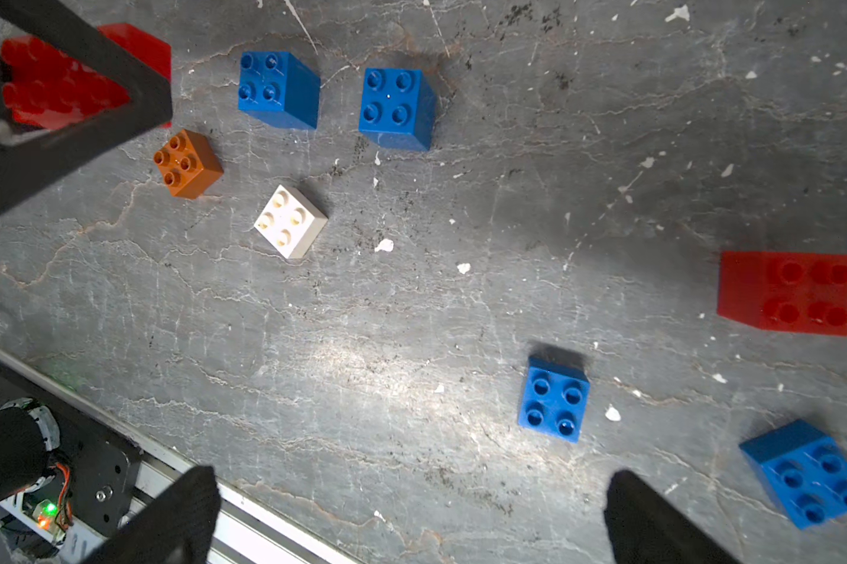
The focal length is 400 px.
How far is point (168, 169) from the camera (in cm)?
27.0
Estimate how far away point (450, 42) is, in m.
0.24
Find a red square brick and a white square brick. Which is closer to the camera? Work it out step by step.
Red square brick: at (785, 292), depth ≈ 16.8 cm
White square brick: at (291, 221), depth ≈ 24.5 cm
Depths: 16.8 < 24.5
Answer: red square brick
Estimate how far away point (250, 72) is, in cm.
23.0
